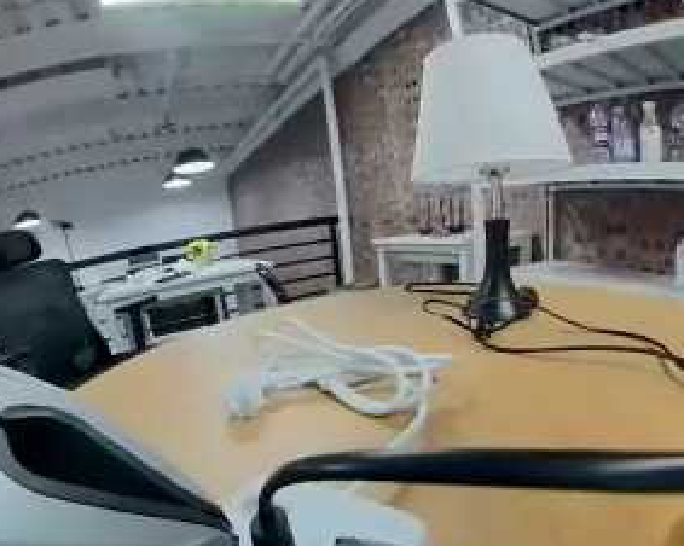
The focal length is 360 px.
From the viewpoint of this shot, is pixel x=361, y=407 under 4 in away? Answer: No
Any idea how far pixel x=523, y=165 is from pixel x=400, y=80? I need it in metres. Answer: 2.504 m
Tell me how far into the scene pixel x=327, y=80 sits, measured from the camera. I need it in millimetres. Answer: 3214 mm
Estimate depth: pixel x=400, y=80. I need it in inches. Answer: 102.6 in
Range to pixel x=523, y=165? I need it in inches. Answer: 17.7 in
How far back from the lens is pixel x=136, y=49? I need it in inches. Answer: 95.1 in
